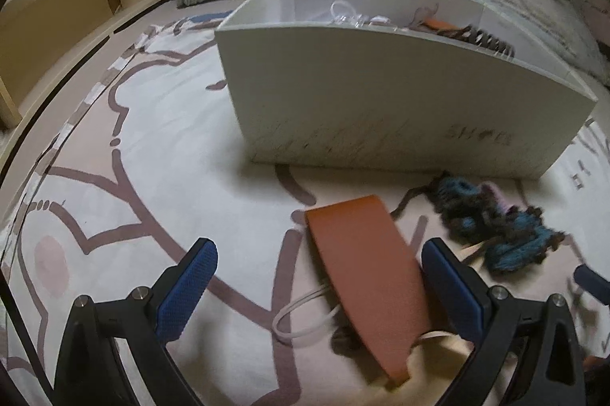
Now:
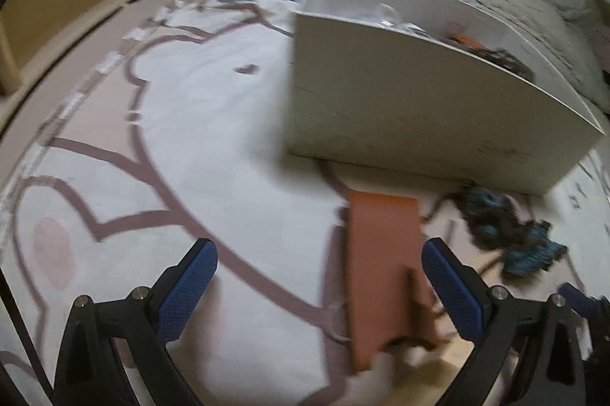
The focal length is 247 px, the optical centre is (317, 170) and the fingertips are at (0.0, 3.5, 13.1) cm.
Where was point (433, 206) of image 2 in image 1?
[401, 202]
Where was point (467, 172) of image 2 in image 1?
[439, 161]
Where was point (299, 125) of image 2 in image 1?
[251, 134]
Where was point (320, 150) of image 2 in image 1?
[278, 155]
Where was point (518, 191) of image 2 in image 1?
[506, 176]
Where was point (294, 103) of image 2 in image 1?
[238, 115]
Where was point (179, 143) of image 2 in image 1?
[151, 162]
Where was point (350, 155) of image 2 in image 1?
[308, 157]
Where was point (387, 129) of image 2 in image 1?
[342, 128]
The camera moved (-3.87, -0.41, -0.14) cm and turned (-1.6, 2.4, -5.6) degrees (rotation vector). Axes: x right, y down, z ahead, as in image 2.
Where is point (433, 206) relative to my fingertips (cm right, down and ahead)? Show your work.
In image 1: (401, 202)
Lens distortion: too large to triangulate
Estimated depth: about 17.4 cm
Right of the camera: about 9.0 cm
Down from the camera: about 2.7 cm
Offset = (right, down, depth) - fingertips = (9.0, 2.7, 17.4) - (0.0, 3.5, 13.1) = (9.0, -0.8, 4.3) cm
Between the fingers? no
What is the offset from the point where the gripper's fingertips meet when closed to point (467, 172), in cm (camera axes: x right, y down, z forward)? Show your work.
In image 1: (439, 161)
Lens distortion: too large to triangulate
Estimated depth: about 18.1 cm
Right of the camera: about 12.7 cm
Down from the camera: about 0.1 cm
Offset = (right, down, depth) - fingertips = (12.7, 0.1, 18.1) - (0.0, 3.5, 13.1) = (12.7, -3.4, 5.0) cm
Between the fingers? no
